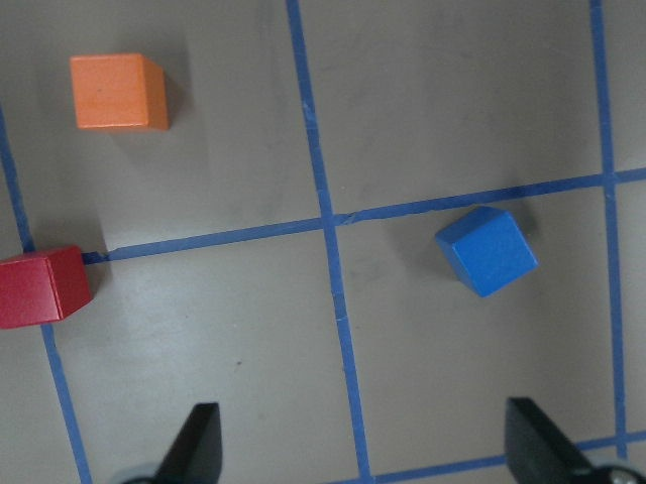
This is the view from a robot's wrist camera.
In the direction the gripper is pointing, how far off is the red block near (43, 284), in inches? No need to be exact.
The gripper's remaining advance to be level with the red block near (43, 284) is 7 inches.
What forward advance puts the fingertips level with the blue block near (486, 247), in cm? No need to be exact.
The along-axis distance from the fingertips to the blue block near (486, 247) works out to 19 centimetres.
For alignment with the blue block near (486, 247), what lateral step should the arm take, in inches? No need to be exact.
The horizontal offset in the image from the tool tip to the blue block near (486, 247) is 4 inches right.
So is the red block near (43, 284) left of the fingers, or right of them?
The red block near (43, 284) lies to the gripper's left.
